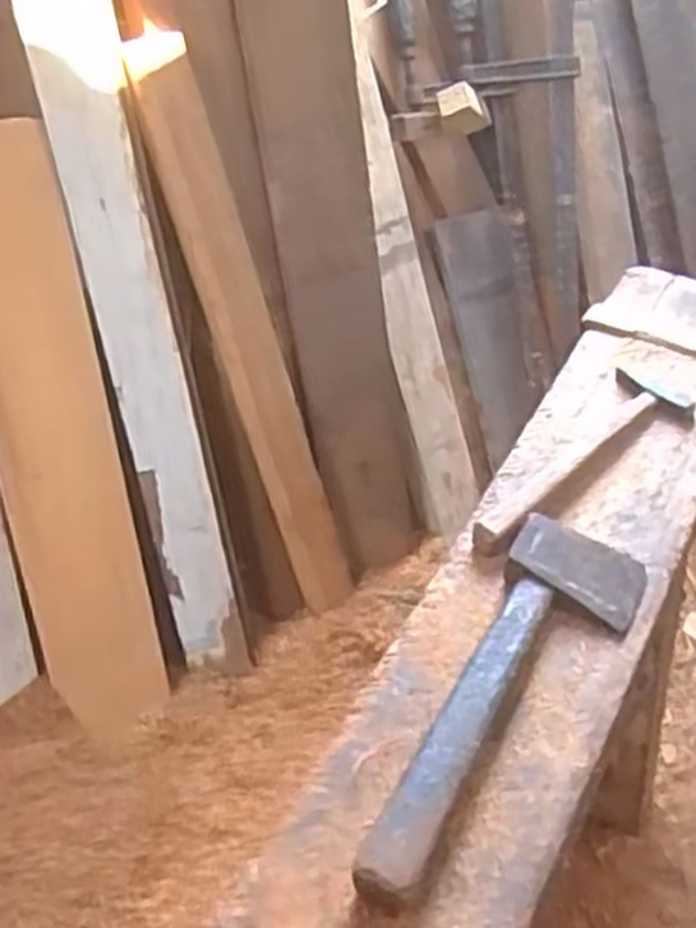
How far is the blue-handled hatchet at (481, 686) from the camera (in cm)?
72.9
